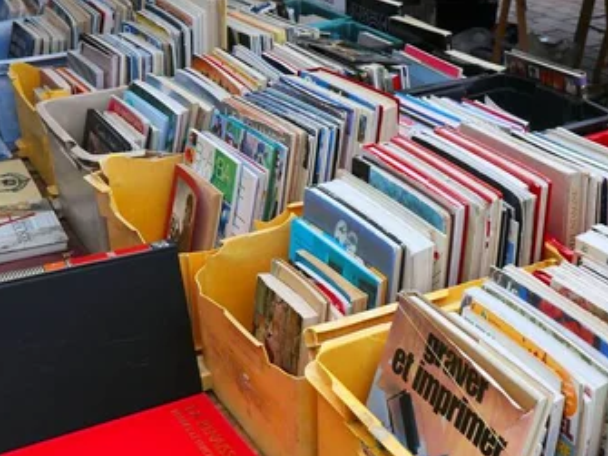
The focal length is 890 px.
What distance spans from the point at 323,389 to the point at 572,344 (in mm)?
327

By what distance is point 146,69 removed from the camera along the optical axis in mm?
2457

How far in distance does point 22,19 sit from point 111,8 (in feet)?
1.17

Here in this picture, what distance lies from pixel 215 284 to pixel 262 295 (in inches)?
5.3

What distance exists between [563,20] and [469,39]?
1.63 metres

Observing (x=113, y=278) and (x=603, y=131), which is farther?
(x=603, y=131)

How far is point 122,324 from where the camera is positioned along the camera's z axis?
5.05 feet

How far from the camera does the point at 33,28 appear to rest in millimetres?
2851

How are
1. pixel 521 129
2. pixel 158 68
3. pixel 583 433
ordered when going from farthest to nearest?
pixel 158 68 > pixel 521 129 > pixel 583 433

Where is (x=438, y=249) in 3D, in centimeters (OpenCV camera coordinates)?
(21, 3, 140)

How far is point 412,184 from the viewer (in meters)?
1.48

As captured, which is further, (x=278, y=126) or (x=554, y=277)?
(x=278, y=126)

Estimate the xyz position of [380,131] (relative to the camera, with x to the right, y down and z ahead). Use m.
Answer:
(0.16, -0.20, 1.83)

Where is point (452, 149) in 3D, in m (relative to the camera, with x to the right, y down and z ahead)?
(0.26, -0.14, 1.57)

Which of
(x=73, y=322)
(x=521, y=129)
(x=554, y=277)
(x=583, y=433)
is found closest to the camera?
(x=583, y=433)

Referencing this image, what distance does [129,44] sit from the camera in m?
2.53

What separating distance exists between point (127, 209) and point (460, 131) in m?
0.72

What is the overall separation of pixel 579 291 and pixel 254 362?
0.50m

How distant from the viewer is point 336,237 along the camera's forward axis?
57.6 inches

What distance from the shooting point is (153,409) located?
1.56 metres

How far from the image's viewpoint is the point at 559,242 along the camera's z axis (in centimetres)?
152

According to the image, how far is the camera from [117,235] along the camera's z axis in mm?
1831

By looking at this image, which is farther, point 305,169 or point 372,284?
point 305,169
